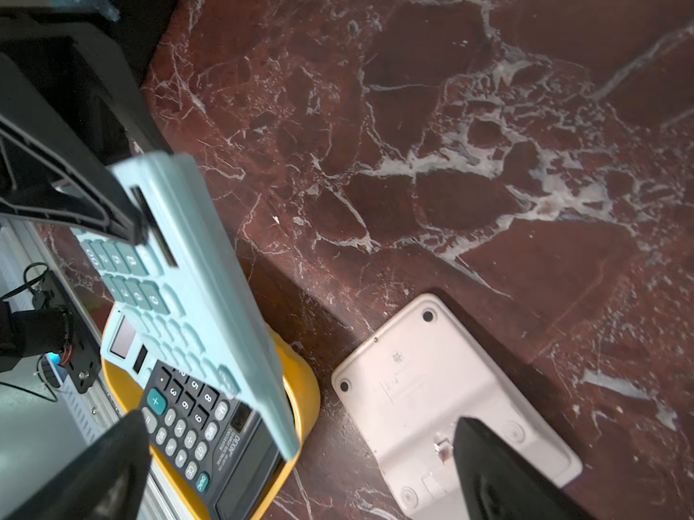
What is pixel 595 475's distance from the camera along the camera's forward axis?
0.803 ft

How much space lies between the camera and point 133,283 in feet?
0.481

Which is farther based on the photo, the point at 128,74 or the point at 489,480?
the point at 128,74

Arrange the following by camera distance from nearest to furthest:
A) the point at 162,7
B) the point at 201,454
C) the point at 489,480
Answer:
the point at 489,480, the point at 201,454, the point at 162,7

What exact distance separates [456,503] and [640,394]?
0.135 metres

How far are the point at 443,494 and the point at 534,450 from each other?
6.7 cm

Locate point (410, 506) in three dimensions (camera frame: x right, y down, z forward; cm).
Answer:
(4.3, 16.7, 24.7)

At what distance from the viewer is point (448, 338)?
257 millimetres

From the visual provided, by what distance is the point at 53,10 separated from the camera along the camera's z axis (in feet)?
0.412

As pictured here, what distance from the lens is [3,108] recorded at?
0.092 m

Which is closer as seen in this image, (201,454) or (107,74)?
(107,74)

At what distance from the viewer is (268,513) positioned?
0.329 metres

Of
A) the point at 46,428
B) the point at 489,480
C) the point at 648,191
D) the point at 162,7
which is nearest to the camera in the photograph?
the point at 489,480

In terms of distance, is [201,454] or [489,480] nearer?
[489,480]

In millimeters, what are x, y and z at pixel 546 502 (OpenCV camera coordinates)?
(39, 45, 72)

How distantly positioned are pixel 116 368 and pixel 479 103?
16.88 inches

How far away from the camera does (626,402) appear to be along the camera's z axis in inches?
9.42

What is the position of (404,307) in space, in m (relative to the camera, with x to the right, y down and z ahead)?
(0.045, 0.037, 0.277)

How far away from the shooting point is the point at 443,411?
25.0 centimetres

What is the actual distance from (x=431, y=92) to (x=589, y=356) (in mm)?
215

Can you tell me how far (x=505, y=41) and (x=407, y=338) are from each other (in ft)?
0.742

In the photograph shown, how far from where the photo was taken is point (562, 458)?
235 millimetres

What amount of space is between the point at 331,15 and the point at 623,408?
374mm
